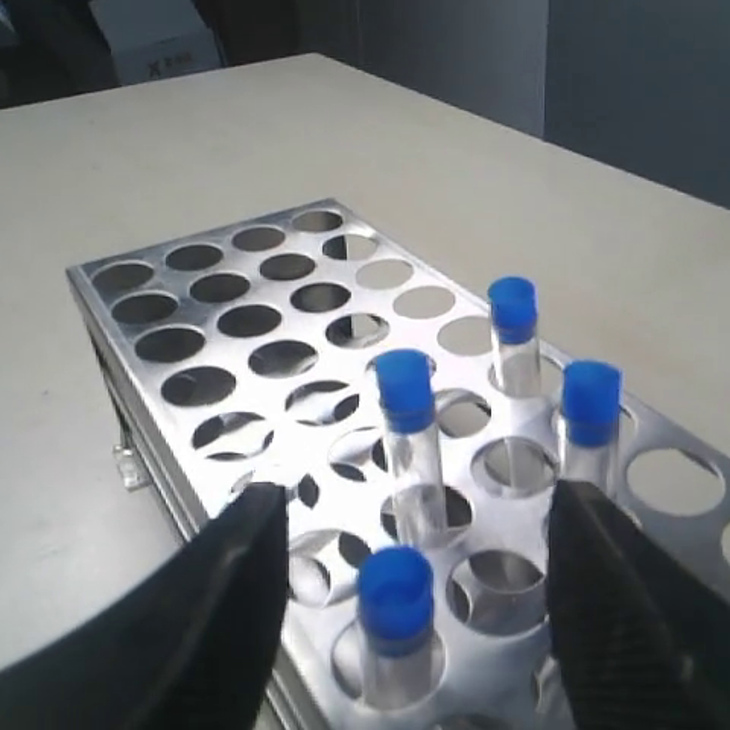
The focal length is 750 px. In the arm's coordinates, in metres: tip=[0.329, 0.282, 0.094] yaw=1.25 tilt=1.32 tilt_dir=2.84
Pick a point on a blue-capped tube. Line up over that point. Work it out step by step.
Blue-capped tube: at (403, 371)
Spot straight below the gripper: (423, 571)
Offset right in the image: about -0.004 m
Offset up in the image: about 0.043 m
Image right, in the arm's axes = (cos(yaw), sin(yaw)) = (cos(1.25), sin(1.25)) = (0.315, 0.949)
Image up, in the arm's axes = (-sin(yaw), cos(yaw)) = (-0.949, 0.315)
Move = offset right * image right + offset up * image up = -0.004 * (0.315, 0.949) + 0.043 * (-0.949, 0.315) = (-0.042, 0.010) m
Target = tip + move = (0.329, 0.282) + (-0.042, 0.010) = (0.287, 0.292) m
Distance to move = sqrt((-0.042)^2 + 0.010^2) = 0.043 m
Lined up to begin with (within 0.02 m)? 0.043 >= 0.02, so no
